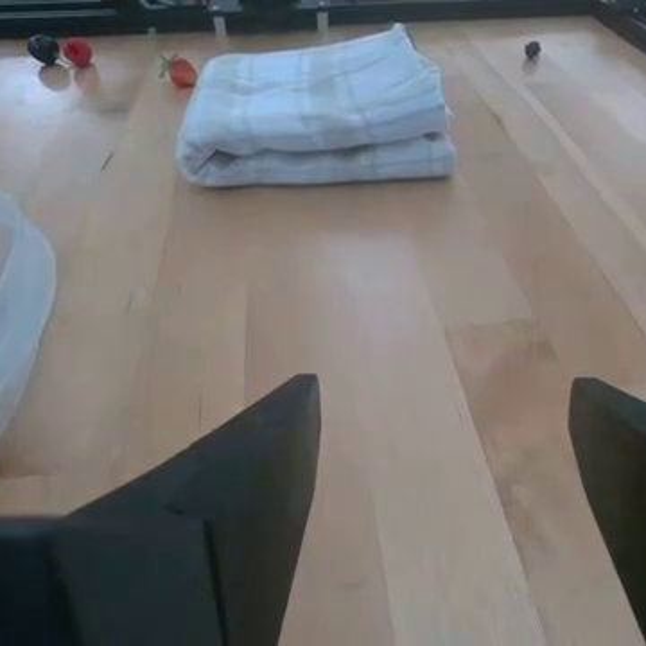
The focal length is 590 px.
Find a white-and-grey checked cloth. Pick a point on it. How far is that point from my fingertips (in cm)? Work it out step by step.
Where the fingertips would meet: pixel (442, 420), depth ≈ 10.9 cm
White-and-grey checked cloth: pixel (318, 115), depth ≈ 35.8 cm
Forward = object depth − fingertip depth = 35.8 − 10.9 = 24.9 cm
Right of the fingertips ≈ -5.2 cm
Down from the fingertips ≈ -14.4 cm
Distance = √(forward² + right² + down²) = √(24.9² + (-5.2)² + (-14.4)²) = 29.2 cm
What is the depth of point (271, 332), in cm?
27.5
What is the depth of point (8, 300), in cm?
21.7
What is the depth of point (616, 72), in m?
0.516
